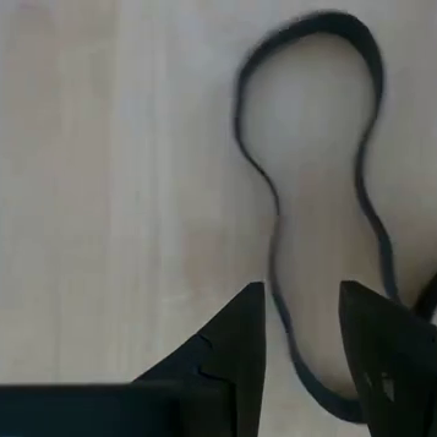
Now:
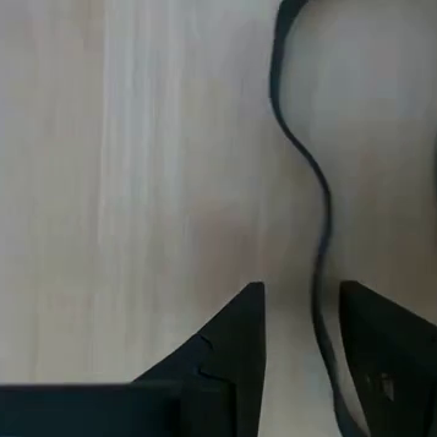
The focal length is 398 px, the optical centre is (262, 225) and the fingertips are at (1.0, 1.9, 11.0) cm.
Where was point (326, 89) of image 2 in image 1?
[274, 128]
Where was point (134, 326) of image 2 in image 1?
[139, 309]
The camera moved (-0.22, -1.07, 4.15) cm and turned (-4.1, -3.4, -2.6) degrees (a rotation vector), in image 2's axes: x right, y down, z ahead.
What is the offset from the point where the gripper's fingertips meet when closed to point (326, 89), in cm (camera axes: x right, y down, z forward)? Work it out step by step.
Same point in image 1: (274, 128)
Lens distortion: small
With the camera's turn undone = (274, 128) rotated by (4.1, 3.4, 2.6) degrees = (303, 98)
Shift in x = 303 - 326 = -23 px
Pixels from centre = 303 - 262 = 41 px
Depth = (focal length * move right - pixels from centre * move ahead) / shift = (398 * (-0.22) - 41 * 4.15) / (-23) = (-87.56 - 170.15) / (-23) = -257.71 / (-23) = 11.2 cm
Right of the camera = (x - centre x) * depth / focal length = (326 - 262) * 11.2 / 398 = 1.8 cm
Down from the camera = (y - centre y) * depth / focal length = (89 - 225) * 11.2 / 398 = -3.8 cm
Offset = (right, down, depth) - fingertips = (1.8, -3.8, 11.2) - (1.0, 1.9, 11.0) = (0.8, -5.7, 0.2) cm
Would closing now pinch that exact spot? no
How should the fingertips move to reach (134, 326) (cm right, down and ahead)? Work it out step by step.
Same point in image 1: (139, 309)
Lens distortion: small
With the camera's turn undone = (139, 309) rotated by (4.1, 3.4, 2.6) degrees = (163, 274)
Shift in y = 274 - 326 = -52 px
Pixels from centre = 274 - 225 = 49 px
Depth = (focal length * move down - pixels from centre * move ahead) / shift = (398 * (-1.07) - 49 * 4.15) / (-52) = (-425.86 - 203.35) / (-52) = -629.21 / (-52) = 12.1 cm
Right of the camera = (x - centre x) * depth / focal length = (134 - 262) * 12.1 / 398 = -3.9 cm
Down from the camera = (y - centre y) * depth / focal length = (326 - 225) * 12.1 / 398 = 3.1 cm
Offset = (right, down, depth) - fingertips = (-3.9, 3.1, 12.1) - (1.0, 1.9, 11.0) = (-4.9, 1.2, 1.1) cm
Would closing now pinch that exact spot? maybe
